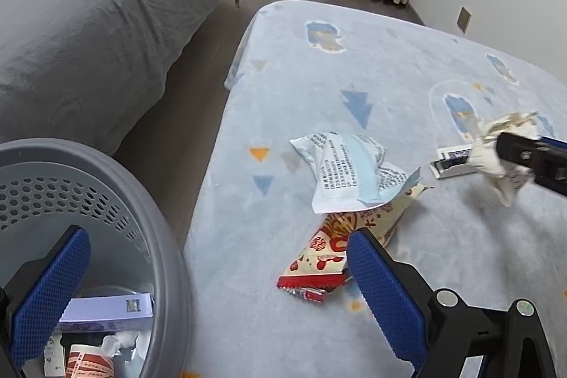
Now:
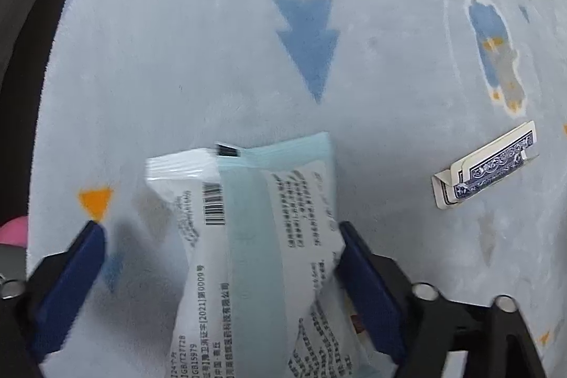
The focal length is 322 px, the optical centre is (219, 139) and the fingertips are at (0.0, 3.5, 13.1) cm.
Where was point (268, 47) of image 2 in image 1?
[340, 107]
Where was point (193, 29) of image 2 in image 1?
[305, 97]
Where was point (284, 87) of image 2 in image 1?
[349, 122]
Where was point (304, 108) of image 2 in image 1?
[359, 130]
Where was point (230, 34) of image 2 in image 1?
[322, 101]
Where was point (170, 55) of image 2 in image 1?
[295, 104]
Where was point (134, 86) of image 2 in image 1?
[279, 112]
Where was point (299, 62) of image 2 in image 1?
[354, 114]
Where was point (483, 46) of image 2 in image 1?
[455, 115]
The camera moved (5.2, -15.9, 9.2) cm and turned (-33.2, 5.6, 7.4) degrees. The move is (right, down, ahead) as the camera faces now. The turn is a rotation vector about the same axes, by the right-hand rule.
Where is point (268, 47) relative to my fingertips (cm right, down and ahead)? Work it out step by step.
Same point in image 1: (340, 107)
Lens distortion: small
Corrected for the turn = (340, 107) rotated by (33.2, -5.6, -7.4) degrees = (313, -134)
Parallax in y = -134 - 47 = -181 px
Pixels from centre = -134 - 139 = -273 px
Depth = (focal length * move down - pixels from centre * move ahead) / parallax = (322 * (-15.9) - (-273) * 9.2) / (-181) = (-5119.8 - (-2511.6)) / (-181) = -2608.2 / (-181) = 14.4 cm
Right of the camera ≈ 2.3 cm
Down from the camera ≈ -4.3 cm
Offset = (right, down, depth) - fingertips = (2.3, -4.3, 14.4) - (0.0, 3.5, 13.1) = (2.3, -7.8, 1.3) cm
If I closed now, would that point be between the fingertips? no
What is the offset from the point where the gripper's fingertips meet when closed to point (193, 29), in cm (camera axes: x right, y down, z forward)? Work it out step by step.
Same point in image 1: (305, 97)
Lens distortion: small
Corrected for the turn = (305, 97) rotated by (33.2, -5.6, -7.4) degrees = (270, -146)
Parallax in y = -146 - 29 = -175 px
Pixels from centre = -146 - 139 = -285 px
Depth = (focal length * move down - pixels from centre * move ahead) / parallax = (322 * (-15.9) - (-285) * 9.2) / (-175) = (-5119.8 - (-2622)) / (-175) = -2497.8 / (-175) = 14.3 cm
Right of the camera ≈ -1.2 cm
Down from the camera ≈ -5.1 cm
Offset = (right, down, depth) - fingertips = (-1.2, -5.1, 14.3) - (0.0, 3.5, 13.1) = (-1.2, -8.6, 1.2) cm
If I closed now, would that point be between the fingertips? no
